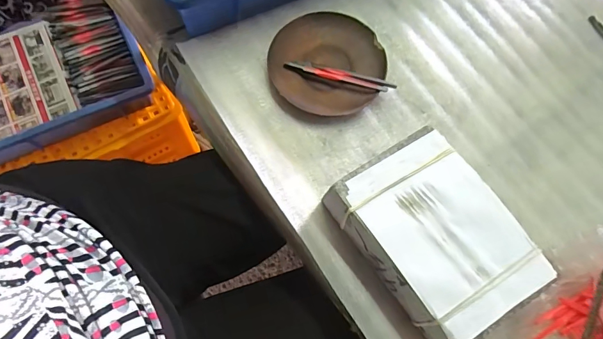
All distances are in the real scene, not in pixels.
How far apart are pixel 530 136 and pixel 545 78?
7.1 centimetres

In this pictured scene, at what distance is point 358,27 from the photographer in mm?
412

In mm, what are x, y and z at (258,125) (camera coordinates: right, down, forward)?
(-43, -43, 379)

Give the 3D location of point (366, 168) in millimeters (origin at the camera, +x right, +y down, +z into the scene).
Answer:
(50, -1, 318)

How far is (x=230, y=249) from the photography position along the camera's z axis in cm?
42.5

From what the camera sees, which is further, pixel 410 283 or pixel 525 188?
pixel 525 188

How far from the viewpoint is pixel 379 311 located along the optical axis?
33.5cm

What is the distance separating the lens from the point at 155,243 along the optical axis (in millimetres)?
389

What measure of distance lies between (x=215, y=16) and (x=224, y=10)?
12 mm

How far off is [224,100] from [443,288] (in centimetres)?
25.0

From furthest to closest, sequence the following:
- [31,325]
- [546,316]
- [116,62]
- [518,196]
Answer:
[116,62], [518,196], [546,316], [31,325]

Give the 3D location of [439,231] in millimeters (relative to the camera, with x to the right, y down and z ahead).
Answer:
(102, 46, 306)

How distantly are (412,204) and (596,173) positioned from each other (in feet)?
0.709

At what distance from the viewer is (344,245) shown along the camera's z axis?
1.160ft

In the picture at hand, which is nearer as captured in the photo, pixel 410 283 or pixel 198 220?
pixel 410 283

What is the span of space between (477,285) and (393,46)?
0.820 ft

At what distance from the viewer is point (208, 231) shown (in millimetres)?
408

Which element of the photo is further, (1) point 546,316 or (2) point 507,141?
(2) point 507,141

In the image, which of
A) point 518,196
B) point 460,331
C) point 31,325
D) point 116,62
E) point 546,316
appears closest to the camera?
point 31,325

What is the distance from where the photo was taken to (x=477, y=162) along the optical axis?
394 millimetres

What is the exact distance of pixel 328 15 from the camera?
411mm

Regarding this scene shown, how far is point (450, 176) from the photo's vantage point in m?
0.318

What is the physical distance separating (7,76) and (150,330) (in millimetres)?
659
